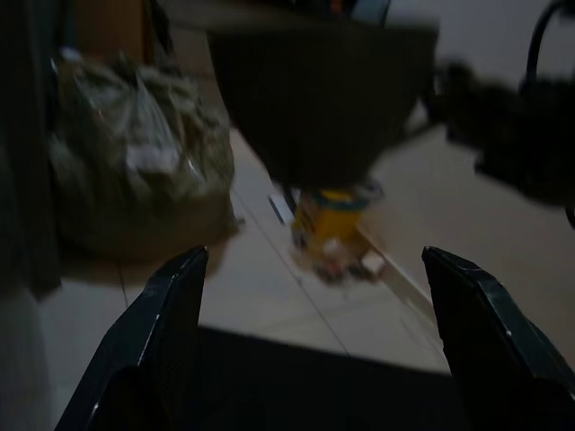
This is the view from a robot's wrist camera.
> Can you tell me whether point (x=152, y=149) or point (x=126, y=352) is closer to the camera?
Point (x=126, y=352) is nearer.
> Please tell me whether point (x=133, y=337) or point (x=133, y=122) is farther from the camera.
Point (x=133, y=122) sits farther back.
> How far is point (x=73, y=127) from where the picture was taken?
It's roughly 0.919 metres from the lens.
